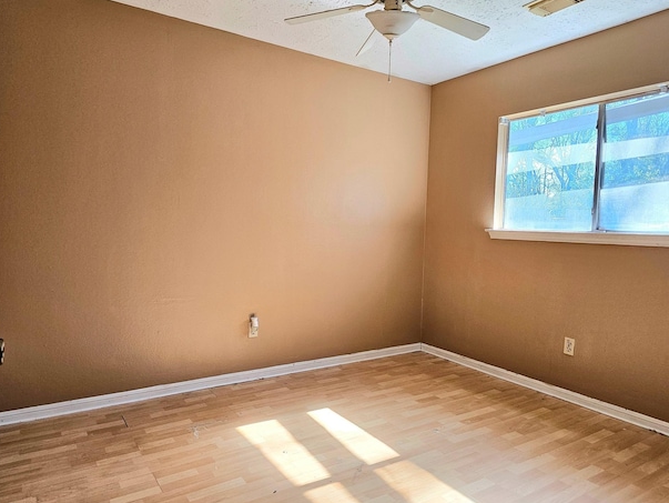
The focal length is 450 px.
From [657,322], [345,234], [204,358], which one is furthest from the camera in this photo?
[345,234]

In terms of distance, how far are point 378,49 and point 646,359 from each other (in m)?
2.59

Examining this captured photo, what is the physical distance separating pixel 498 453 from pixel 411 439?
44 cm

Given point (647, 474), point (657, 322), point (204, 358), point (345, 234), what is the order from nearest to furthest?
point (647, 474), point (657, 322), point (204, 358), point (345, 234)

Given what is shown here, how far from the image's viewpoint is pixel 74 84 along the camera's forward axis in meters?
2.53

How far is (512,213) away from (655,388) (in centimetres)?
145

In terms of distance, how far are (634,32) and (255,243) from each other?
105 inches

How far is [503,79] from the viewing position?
339 centimetres

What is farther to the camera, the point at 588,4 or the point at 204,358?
the point at 204,358

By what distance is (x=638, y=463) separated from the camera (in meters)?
2.16

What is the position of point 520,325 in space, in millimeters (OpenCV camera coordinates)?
(1361, 542, 3272)

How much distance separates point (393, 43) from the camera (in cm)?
304

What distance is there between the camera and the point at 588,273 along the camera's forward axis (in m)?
2.85

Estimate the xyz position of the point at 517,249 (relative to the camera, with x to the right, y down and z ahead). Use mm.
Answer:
(1350, -17, 3300)

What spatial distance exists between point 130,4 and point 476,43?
2186 mm

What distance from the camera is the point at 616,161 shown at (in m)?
2.73

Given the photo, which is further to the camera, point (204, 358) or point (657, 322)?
point (204, 358)

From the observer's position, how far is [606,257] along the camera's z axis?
2751 mm

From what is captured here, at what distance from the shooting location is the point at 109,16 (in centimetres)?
259

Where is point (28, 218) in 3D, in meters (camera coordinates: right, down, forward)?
(-1.65, -0.18, 2.45)

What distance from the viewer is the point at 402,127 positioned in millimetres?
3862

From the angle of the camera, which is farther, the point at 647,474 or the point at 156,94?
the point at 156,94

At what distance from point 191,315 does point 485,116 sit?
2.66 meters
